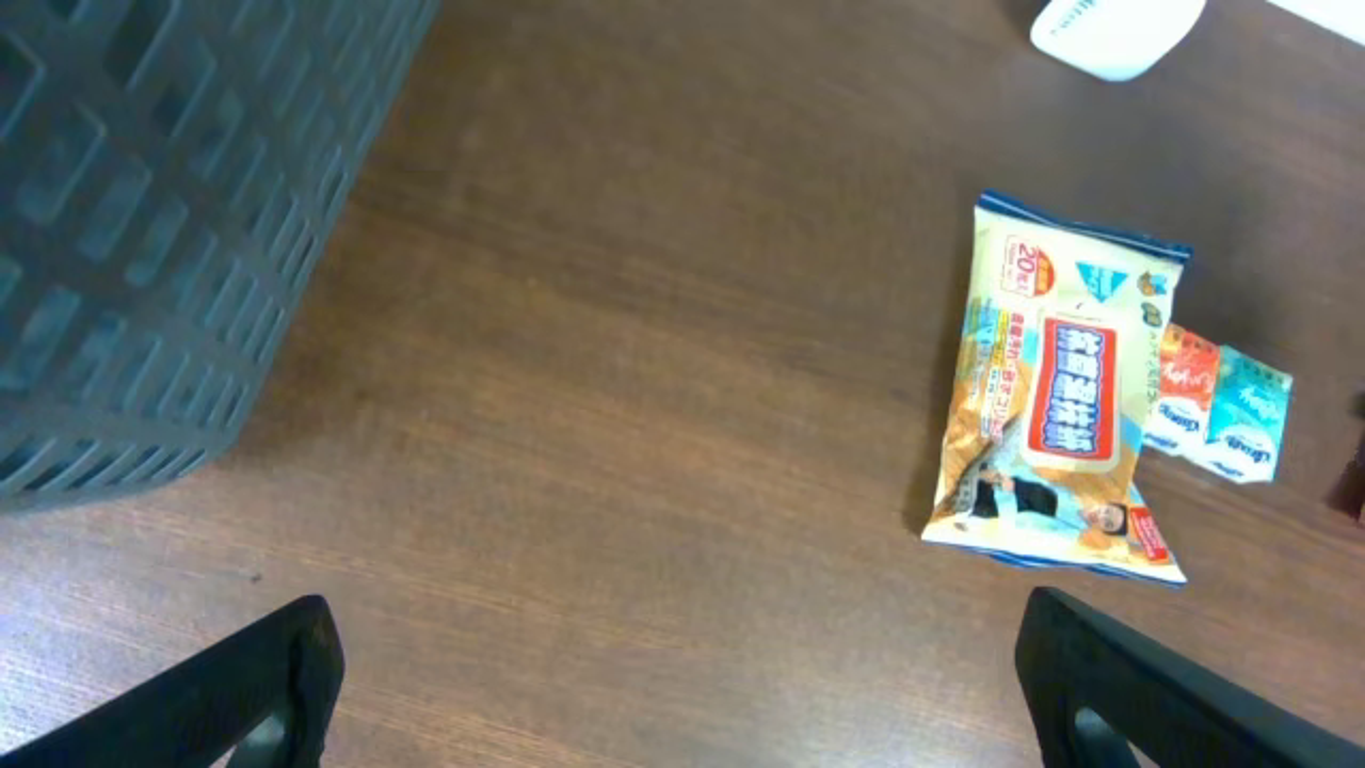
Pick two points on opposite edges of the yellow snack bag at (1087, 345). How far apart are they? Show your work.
Physical size ≈ 20.8 cm
Edge pixels: (1053, 563), (1106, 228)
Apparent size = √((1106 - 1053)² + (563 - 228)²) = 339 px
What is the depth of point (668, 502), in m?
0.37
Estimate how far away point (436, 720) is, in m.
0.33
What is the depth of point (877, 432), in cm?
40.6
